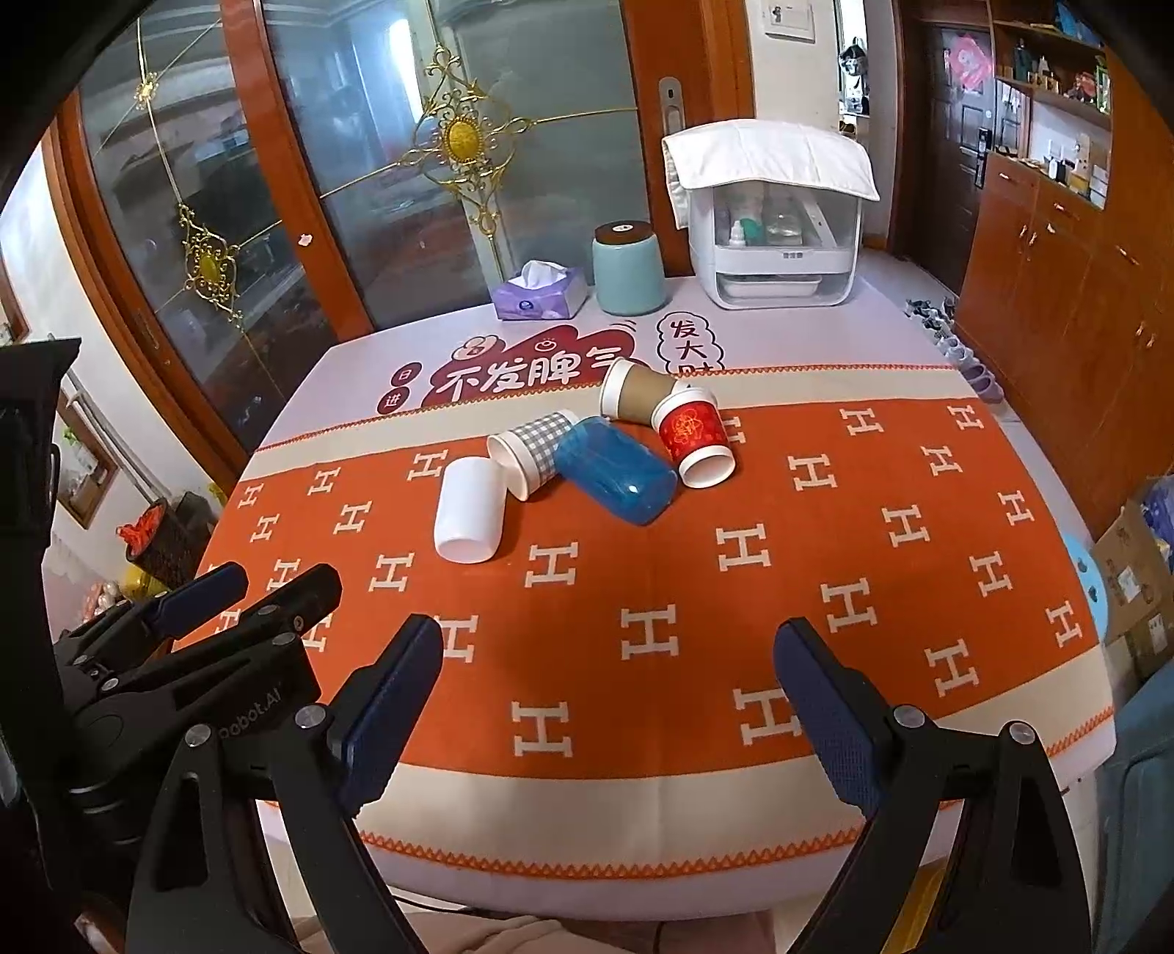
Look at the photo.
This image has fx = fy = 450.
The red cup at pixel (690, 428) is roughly 58 mm across.
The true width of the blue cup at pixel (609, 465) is 67 mm.
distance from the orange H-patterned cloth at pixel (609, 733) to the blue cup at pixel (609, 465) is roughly 229 mm
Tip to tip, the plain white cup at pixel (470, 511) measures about 103 mm.
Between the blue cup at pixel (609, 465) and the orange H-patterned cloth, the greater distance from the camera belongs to the blue cup.
